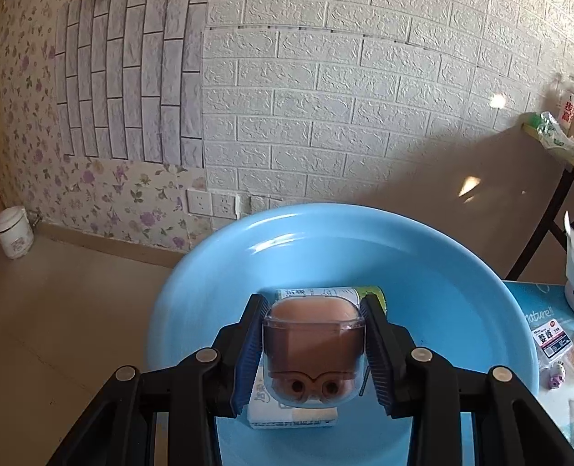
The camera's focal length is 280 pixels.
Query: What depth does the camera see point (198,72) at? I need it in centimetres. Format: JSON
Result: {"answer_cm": 61.7}
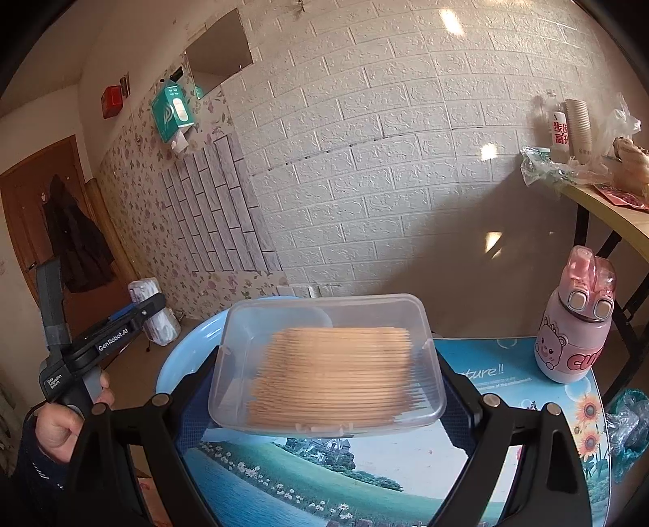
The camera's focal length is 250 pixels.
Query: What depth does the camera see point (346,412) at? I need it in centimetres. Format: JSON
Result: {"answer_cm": 8.3}
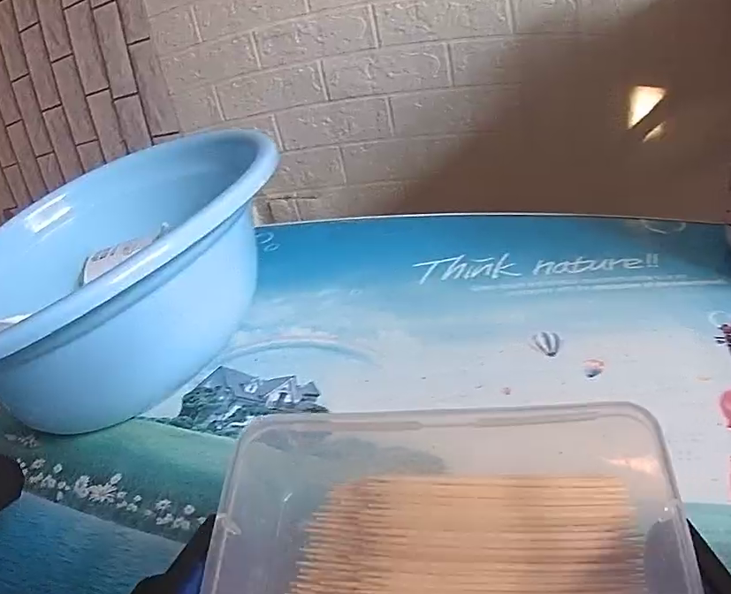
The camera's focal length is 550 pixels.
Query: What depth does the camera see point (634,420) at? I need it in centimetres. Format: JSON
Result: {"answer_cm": 9.6}
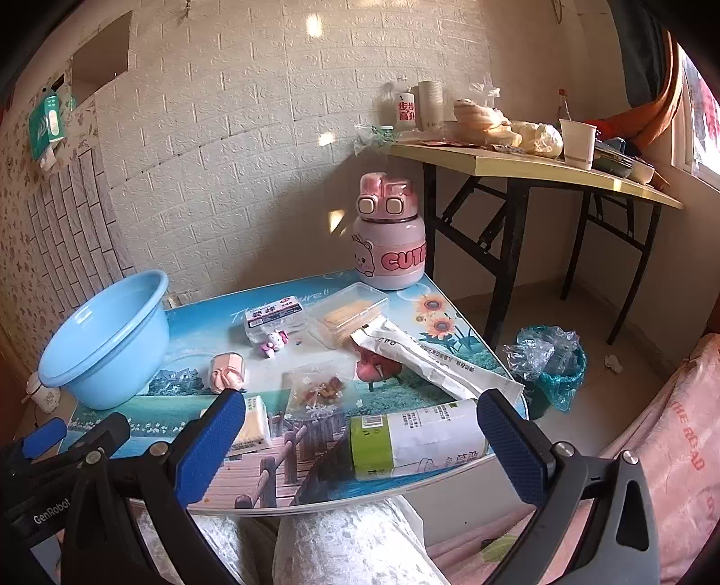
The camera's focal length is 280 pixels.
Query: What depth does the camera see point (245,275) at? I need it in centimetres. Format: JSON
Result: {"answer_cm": 89.1}
